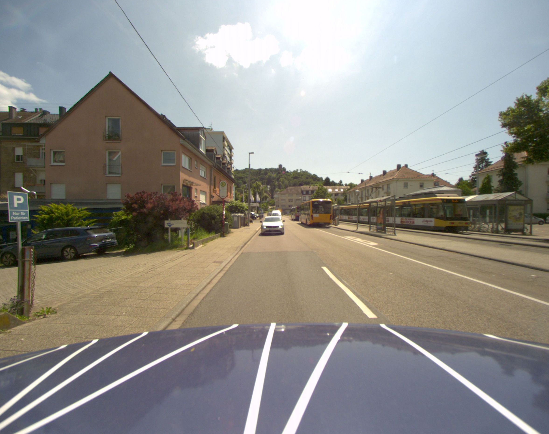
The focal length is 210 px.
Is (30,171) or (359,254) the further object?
(30,171)

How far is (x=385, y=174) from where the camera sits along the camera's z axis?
62495 mm

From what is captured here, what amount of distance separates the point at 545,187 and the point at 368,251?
50980 mm

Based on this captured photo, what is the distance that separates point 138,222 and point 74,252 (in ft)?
8.66

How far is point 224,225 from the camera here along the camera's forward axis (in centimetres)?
1374

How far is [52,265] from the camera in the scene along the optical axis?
29.6 feet

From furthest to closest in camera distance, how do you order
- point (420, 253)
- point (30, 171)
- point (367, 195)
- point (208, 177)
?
point (367, 195) → point (30, 171) → point (208, 177) → point (420, 253)

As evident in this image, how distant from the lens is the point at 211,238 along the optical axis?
11467 mm

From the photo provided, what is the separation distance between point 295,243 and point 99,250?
9.27m

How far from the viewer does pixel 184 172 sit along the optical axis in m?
18.2

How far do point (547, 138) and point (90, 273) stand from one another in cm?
2537

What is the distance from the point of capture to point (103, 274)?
20.4ft

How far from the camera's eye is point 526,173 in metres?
36.6

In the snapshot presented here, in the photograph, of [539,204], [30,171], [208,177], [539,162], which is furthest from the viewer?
[539,204]

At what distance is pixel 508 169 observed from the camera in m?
37.2

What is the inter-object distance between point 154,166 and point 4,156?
29.1m

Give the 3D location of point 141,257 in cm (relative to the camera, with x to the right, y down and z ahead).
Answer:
(-555, 166, 883)

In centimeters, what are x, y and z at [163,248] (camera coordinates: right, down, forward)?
(-489, 137, 931)

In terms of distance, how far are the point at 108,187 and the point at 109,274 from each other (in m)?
15.0

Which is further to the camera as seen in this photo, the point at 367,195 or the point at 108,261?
the point at 367,195

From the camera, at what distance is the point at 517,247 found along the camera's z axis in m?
9.58

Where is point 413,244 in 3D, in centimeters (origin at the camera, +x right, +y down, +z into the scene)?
(695, 138, 1071)

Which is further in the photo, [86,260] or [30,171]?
[30,171]
